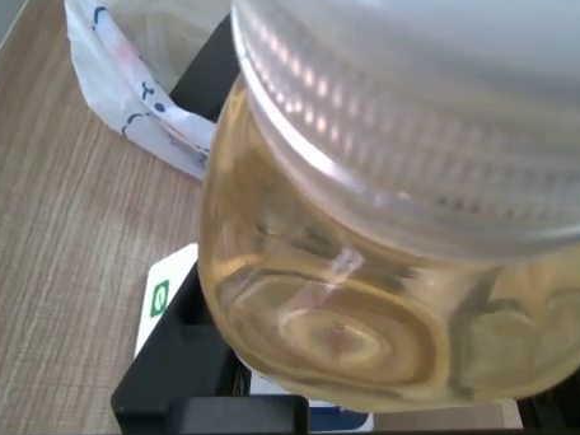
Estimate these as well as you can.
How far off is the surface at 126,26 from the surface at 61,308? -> It's about 18.8 centimeters.
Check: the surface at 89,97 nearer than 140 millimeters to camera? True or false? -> false
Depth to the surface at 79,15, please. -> Around 23.5 centimeters.
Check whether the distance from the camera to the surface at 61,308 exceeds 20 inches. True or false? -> false
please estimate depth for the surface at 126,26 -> Close to 28.9 centimeters.
